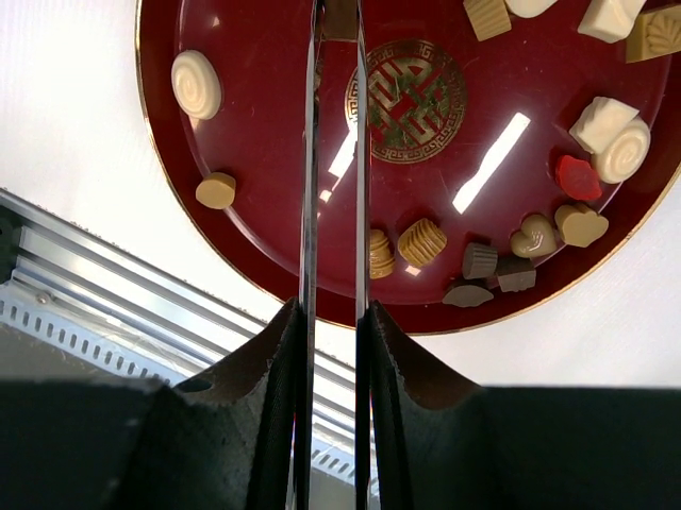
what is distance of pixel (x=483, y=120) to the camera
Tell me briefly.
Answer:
Pixel (x=483, y=120) sits about 24.1 cm away.
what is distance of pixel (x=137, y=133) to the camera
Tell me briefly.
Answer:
Pixel (x=137, y=133) sits about 27.2 cm away.
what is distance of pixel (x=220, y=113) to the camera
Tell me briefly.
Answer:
Pixel (x=220, y=113) sits about 25.7 cm away.
